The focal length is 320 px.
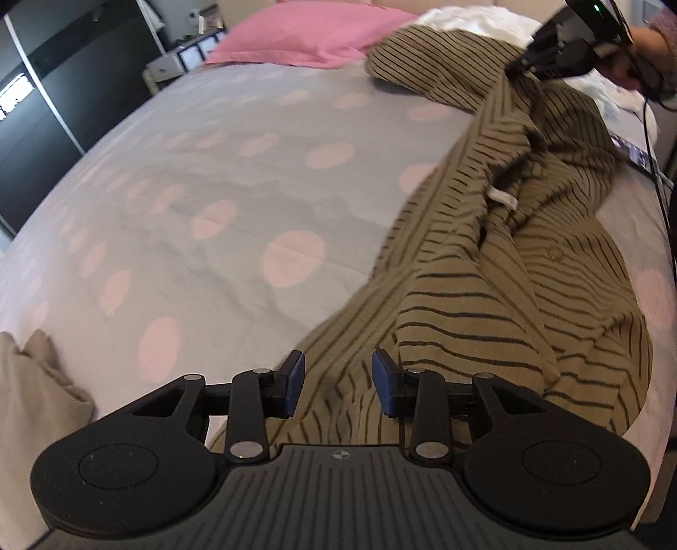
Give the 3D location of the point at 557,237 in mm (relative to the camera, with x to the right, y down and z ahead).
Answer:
(169, -35, 204)

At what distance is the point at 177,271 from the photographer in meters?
0.34

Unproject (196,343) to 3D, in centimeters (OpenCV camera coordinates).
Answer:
(-14.0, 5.9, 27.6)

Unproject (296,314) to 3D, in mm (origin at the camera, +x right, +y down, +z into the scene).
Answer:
(-40, 29, 272)

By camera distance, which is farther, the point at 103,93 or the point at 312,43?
the point at 103,93

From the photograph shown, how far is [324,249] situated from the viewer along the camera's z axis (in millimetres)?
307

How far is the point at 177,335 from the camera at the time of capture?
28.6cm

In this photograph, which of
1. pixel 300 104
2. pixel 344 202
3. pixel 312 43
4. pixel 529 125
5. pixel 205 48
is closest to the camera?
pixel 529 125

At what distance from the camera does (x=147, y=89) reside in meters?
1.47

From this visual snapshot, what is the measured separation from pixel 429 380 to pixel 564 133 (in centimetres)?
34.5

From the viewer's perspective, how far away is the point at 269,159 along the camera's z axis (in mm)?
428

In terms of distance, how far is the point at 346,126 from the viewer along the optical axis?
17.28 inches

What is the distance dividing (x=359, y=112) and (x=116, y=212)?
47.9 centimetres

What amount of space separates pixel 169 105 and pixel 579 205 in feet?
3.62

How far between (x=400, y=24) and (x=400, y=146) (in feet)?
2.05

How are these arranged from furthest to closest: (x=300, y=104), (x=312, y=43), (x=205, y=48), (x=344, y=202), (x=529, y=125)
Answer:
(x=205, y=48) → (x=312, y=43) → (x=300, y=104) → (x=344, y=202) → (x=529, y=125)

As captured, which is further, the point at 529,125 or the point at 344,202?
the point at 344,202

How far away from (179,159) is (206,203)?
210 millimetres

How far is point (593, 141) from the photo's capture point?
9.90 inches

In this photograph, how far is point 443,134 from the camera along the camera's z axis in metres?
0.38

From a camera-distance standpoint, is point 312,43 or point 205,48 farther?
point 205,48

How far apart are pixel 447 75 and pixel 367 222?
0.31m

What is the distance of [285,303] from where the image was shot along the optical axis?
0.28 m
